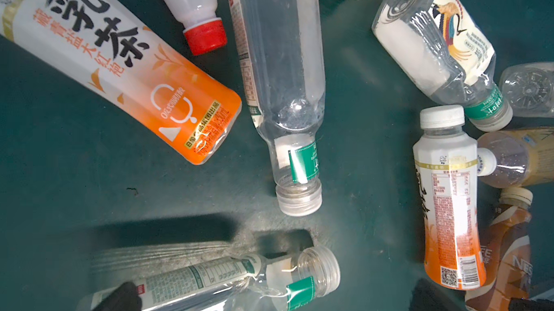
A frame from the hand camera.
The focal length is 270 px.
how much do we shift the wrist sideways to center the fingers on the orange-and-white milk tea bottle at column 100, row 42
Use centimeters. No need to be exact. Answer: 10 left
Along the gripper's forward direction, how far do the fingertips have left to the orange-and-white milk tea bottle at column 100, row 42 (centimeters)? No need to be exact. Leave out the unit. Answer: 10
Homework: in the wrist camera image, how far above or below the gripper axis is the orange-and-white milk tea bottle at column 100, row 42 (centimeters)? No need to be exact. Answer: 6 up
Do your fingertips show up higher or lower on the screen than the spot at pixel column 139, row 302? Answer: higher
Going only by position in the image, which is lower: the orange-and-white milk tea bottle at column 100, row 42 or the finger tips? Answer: the finger tips
